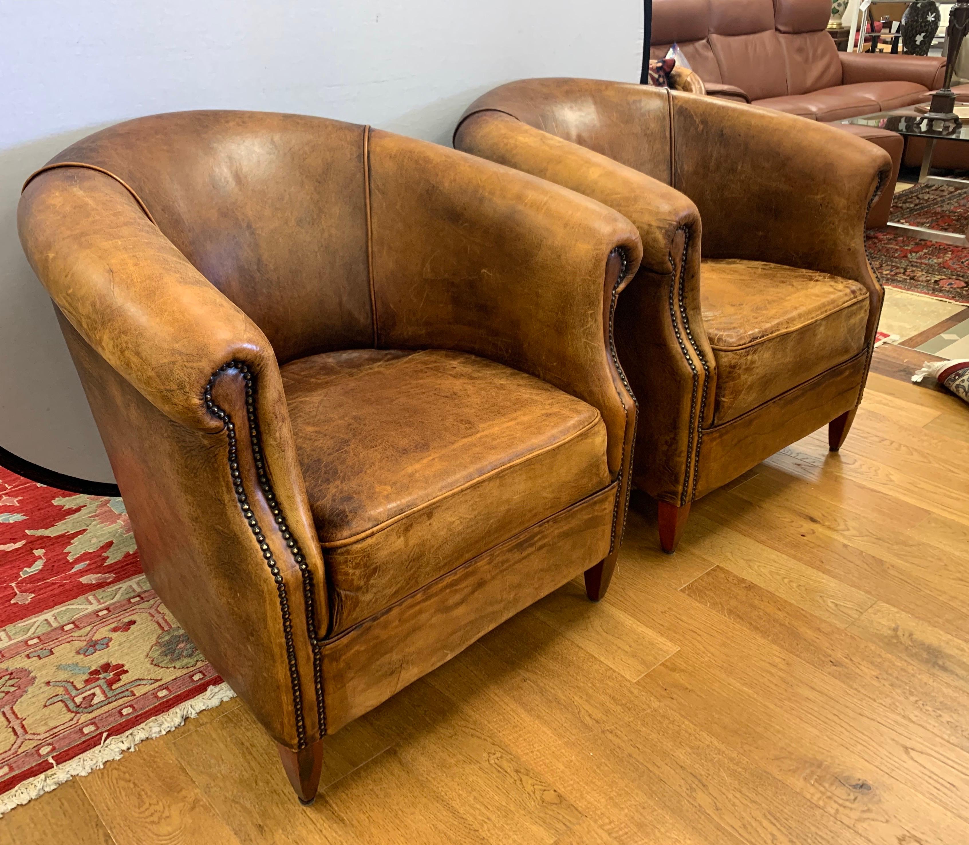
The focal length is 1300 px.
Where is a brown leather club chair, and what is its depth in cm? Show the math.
Position in the image: (338, 393)
Endpoints: (144, 121), (498, 621)
Apparent size = √((498 - 144)² + (621 - 121)²) = 613 px
Actual size ≈ 86.9 cm
Distance = focal length × actual size / apparent size = 1300 × 86.9 / 613 = 184.3 cm
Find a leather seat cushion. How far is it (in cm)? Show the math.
Position in the image: (429, 463)
Endpoints: (307, 486), (604, 428)
Apparent size = √((604 - 307)² + (486 - 428)²) = 303 px
Actual size ≈ 42.0 cm
Distance = focal length × actual size / apparent size = 1300 × 42.0 / 303 = 180.2 cm
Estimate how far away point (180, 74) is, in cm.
206.8
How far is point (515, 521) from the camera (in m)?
1.83
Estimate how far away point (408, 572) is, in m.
1.71
